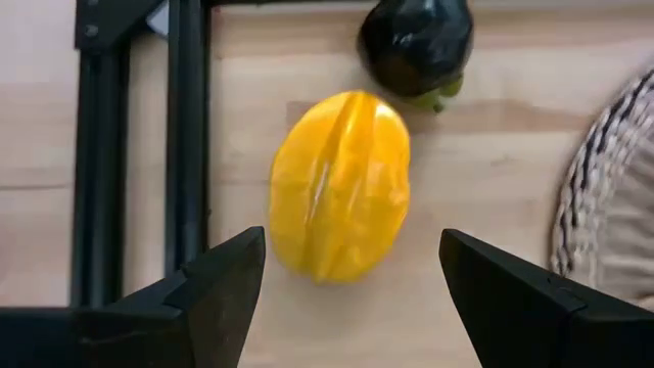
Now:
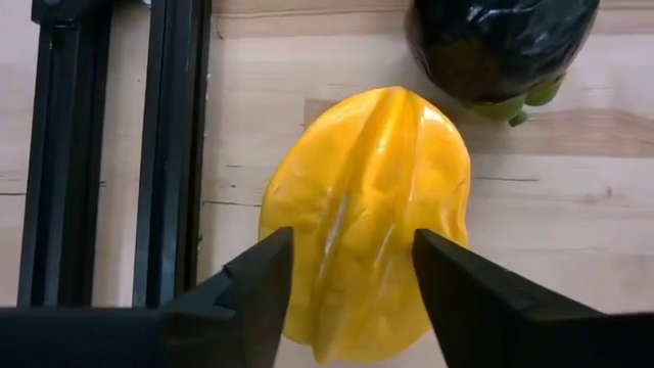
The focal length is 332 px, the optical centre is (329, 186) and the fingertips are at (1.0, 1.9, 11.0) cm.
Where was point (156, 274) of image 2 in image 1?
[182, 240]
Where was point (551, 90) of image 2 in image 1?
[456, 86]
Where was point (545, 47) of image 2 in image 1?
[442, 58]
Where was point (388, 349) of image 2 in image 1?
[362, 269]
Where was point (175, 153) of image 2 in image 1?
[191, 146]
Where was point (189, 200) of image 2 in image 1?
[203, 183]
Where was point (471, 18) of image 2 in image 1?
[396, 42]
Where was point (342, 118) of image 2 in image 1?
[320, 114]
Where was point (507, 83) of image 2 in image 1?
[424, 82]
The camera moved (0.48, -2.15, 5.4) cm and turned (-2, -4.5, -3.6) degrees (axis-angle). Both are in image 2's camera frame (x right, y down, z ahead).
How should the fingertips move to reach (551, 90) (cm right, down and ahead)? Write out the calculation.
In image 1: (456, 86)
Lens distortion: small
Corrected for the turn = (456, 86) rotated by (2, 4.5, 3.6) degrees = (495, 79)
Parallax in x = 495 - 551 = -56 px
Pixels from centre = 495 - 329 = 166 px
Depth = (focal length * move right - pixels from centre * move ahead) / parallax = (332 * 0.48 - 166 * 5.4) / (-56) = (159.36 - 896.4) / (-56) = -737.04 / (-56) = 13.2 cm
Right of the camera ~ 9.0 cm
Down from the camera ~ -3.9 cm
Offset = (right, down, depth) - fingertips = (9.0, -3.9, 13.2) - (1.0, 1.9, 11.0) = (8.0, -5.8, 2.2) cm
Between the fingers? no
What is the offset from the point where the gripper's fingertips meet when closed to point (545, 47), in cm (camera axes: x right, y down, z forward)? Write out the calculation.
In image 1: (442, 58)
Lens distortion: small
Corrected for the turn = (442, 58) rotated by (2, 4.5, 3.6) degrees = (482, 49)
Parallax in x = 482 - 545 = -63 px
Pixels from centre = 482 - 329 = 153 px
Depth = (focal length * move right - pixels from centre * move ahead) / parallax = (332 * 0.48 - 153 * 5.4) / (-63) = (159.36 - 826.2) / (-63) = -666.84 / (-63) = 10.6 cm
Right of the camera = (x - centre x) * depth / focal length = (545 - 329) * 10.6 / 332 = 6.9 cm
Down from the camera = (y - centre y) * depth / focal length = (47 - 186) * 10.6 / 332 = -4.4 cm
Offset = (right, down, depth) - fingertips = (6.9, -4.4, 10.6) - (1.0, 1.9, 11.0) = (5.9, -6.3, -0.4) cm
Between the fingers? no
